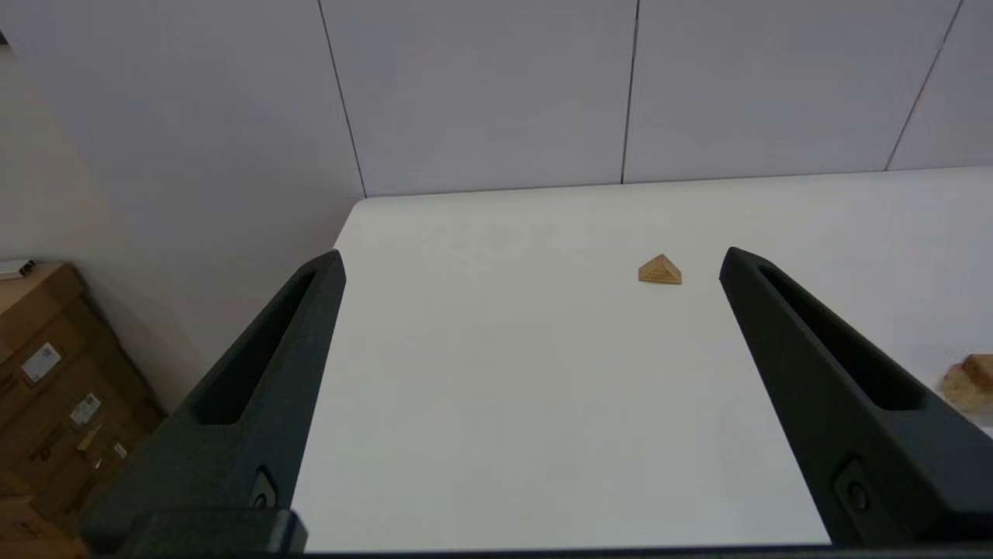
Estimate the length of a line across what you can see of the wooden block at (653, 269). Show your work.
True span ≈ 4.2 cm
Edge pixels: (639, 269), (677, 269)
Span in pixels = 677 - 639 = 38 px
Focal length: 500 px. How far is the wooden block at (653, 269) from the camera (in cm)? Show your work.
Depth = focal length * true span / span in pixels = 500 * 4.2 / 38 = 55.3 cm
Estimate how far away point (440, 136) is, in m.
0.713
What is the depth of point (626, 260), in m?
0.610
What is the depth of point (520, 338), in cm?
51.1
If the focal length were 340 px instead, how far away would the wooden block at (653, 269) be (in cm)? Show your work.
Depth = focal length * true span / span in pixels = 340 * 4.2 / 38 = 37.6 cm
